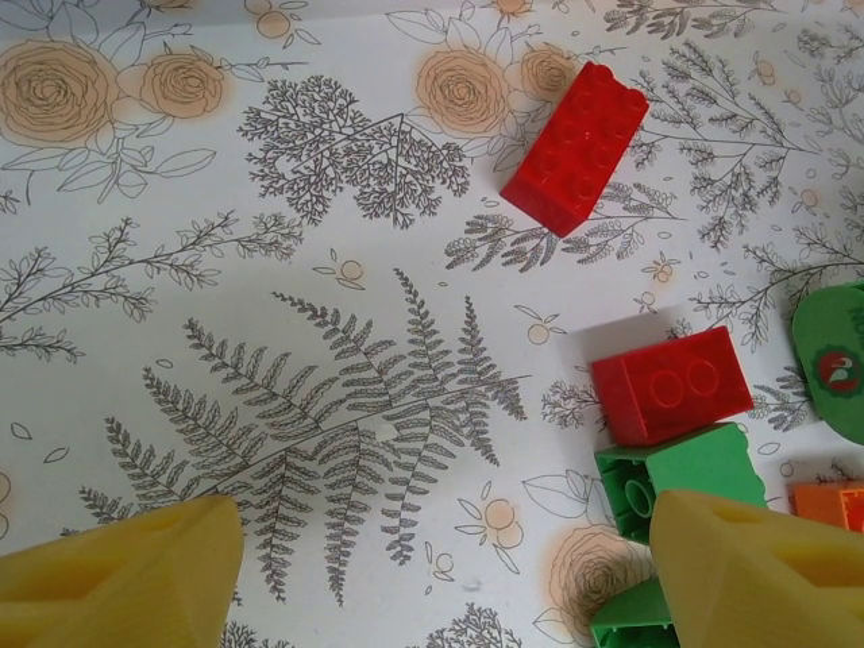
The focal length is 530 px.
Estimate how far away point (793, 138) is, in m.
0.254
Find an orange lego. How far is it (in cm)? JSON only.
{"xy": [834, 505], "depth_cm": 19.3}
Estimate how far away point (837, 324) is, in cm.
20.5
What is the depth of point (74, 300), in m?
0.164
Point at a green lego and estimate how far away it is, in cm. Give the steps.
Pixel: (706, 462)
Edges: (609, 502), (749, 457)
Span in the image = sqrt((749 - 609)^2 + (502 - 457)^2) = 147 px
Actual span ≈ 4.9 cm
Depth = focal length * actual span / span in the image = 530 * 4.9 / 147 = 17.7 cm
